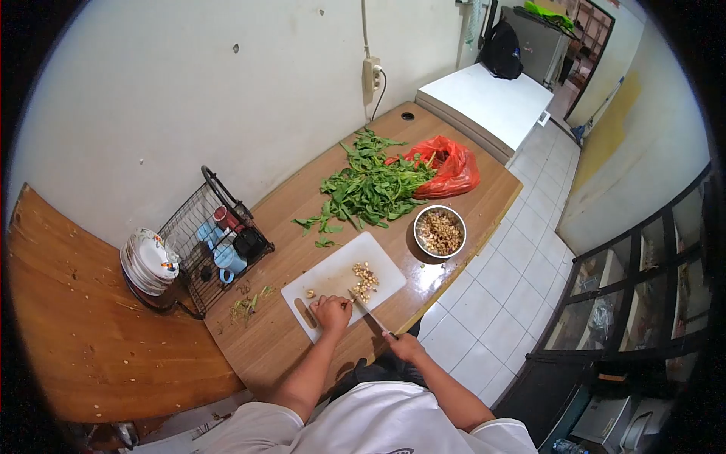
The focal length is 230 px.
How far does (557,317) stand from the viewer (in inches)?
44.79

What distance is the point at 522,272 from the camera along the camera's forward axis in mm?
1403

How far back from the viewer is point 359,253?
0.78 meters

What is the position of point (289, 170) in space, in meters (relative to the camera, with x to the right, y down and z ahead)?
(-0.298, -0.254, 0.887)

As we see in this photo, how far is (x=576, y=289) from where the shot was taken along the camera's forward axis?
1163 millimetres

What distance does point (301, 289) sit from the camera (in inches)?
29.06

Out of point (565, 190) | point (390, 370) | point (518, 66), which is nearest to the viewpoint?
point (390, 370)

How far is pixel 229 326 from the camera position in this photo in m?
0.69

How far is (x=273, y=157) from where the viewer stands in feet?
2.60

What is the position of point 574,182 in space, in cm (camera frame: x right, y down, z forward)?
(233.6, -55.3, 169.9)

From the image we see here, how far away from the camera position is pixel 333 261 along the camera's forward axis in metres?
0.77

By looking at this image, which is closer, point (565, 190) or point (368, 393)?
point (368, 393)

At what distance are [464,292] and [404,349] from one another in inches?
40.51

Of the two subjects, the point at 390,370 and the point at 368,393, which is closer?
the point at 368,393

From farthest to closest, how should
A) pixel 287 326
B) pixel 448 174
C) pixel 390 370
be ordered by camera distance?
pixel 448 174 → pixel 287 326 → pixel 390 370

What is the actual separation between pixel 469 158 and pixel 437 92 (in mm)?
434

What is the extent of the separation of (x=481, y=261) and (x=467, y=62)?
1399mm

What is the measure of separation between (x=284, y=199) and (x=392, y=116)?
2.181 ft

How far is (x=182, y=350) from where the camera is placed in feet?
1.60

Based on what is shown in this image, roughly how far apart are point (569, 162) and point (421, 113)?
232.5 cm

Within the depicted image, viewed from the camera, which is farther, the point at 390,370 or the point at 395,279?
the point at 395,279

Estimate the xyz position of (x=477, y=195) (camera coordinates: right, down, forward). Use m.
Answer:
(0.453, -0.147, 0.832)

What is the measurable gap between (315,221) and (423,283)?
1.428ft
